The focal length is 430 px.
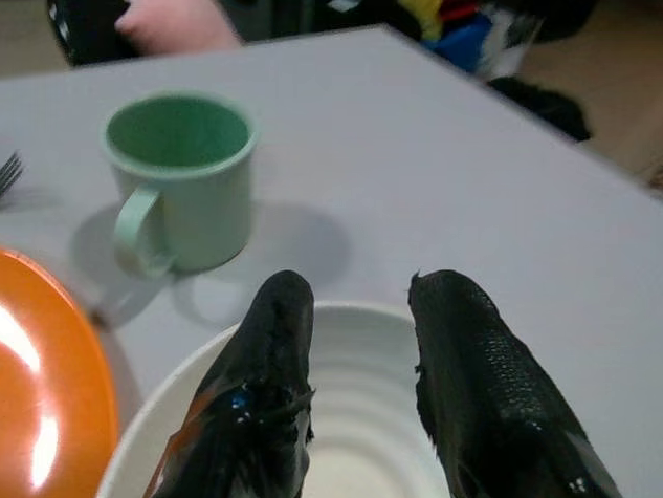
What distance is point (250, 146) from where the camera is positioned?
242 mm

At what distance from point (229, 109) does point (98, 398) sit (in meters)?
0.178

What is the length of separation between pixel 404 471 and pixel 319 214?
18.9cm

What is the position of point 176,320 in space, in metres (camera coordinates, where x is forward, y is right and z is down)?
(0.254, -0.093, 0.043)

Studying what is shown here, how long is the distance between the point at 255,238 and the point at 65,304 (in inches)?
4.82

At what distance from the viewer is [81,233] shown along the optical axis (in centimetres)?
28.6

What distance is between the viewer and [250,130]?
0.839 ft

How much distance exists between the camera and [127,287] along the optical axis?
0.264 m

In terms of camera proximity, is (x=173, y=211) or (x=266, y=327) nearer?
(x=266, y=327)

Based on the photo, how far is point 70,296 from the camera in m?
0.237

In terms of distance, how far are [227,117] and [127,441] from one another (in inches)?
7.39

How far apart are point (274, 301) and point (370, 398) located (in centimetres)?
15.1

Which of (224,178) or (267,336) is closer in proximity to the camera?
(267,336)

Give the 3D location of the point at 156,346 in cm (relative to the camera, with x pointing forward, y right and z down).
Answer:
(24.1, -9.9, 5.5)

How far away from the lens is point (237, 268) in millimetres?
285

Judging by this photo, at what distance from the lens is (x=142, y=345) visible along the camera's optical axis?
0.790 feet

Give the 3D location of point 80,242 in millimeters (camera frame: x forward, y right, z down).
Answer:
(281, -167, -4)

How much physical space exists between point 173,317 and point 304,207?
13.0 cm

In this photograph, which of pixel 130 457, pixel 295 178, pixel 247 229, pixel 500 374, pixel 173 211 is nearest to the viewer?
pixel 500 374

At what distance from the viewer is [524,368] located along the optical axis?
2.50 inches

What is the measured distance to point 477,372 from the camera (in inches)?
2.55

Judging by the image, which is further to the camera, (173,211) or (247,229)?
(247,229)

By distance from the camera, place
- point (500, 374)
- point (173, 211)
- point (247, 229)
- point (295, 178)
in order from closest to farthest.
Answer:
point (500, 374) < point (173, 211) < point (247, 229) < point (295, 178)
